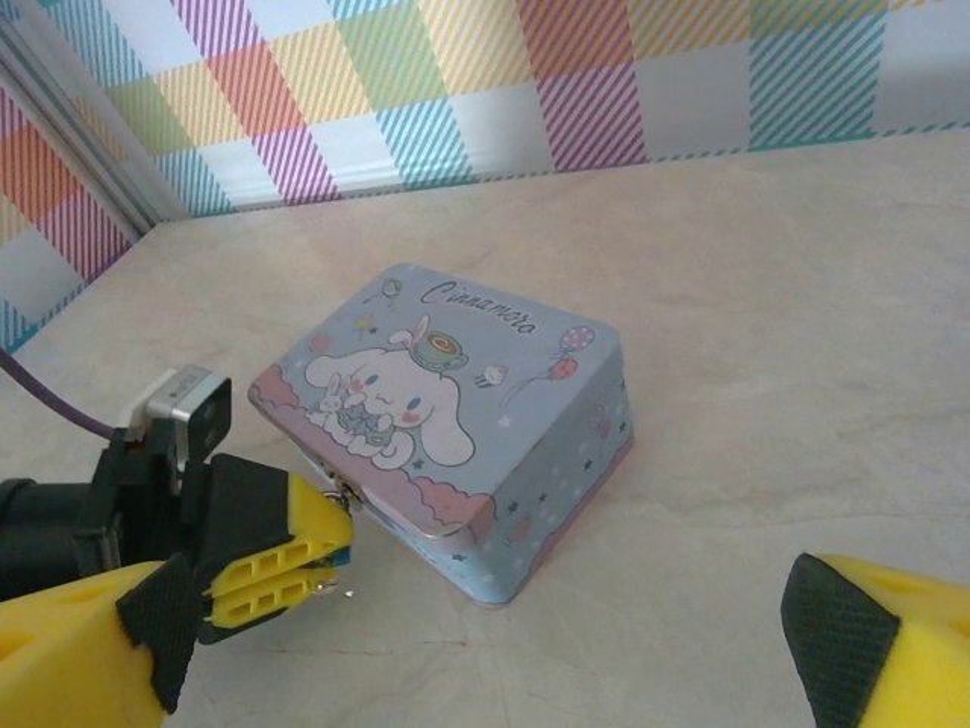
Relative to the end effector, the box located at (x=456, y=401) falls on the left.
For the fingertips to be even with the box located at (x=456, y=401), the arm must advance 174 mm.
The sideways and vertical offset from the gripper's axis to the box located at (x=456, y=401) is 12 mm left and 65 mm down.
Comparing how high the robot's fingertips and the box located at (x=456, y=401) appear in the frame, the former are lower.
